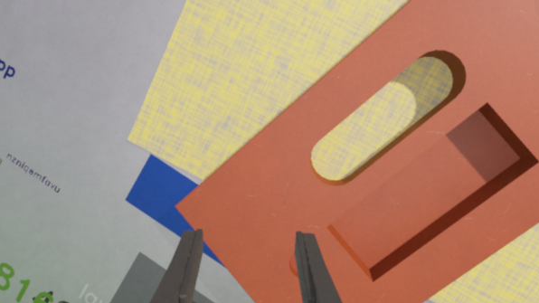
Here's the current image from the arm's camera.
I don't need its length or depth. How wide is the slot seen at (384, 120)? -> 23 mm.
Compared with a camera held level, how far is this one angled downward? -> 81°.
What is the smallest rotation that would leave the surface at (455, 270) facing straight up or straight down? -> 0°.
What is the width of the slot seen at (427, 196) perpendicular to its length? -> 33 mm.
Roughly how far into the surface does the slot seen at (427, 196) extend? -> 17 mm.
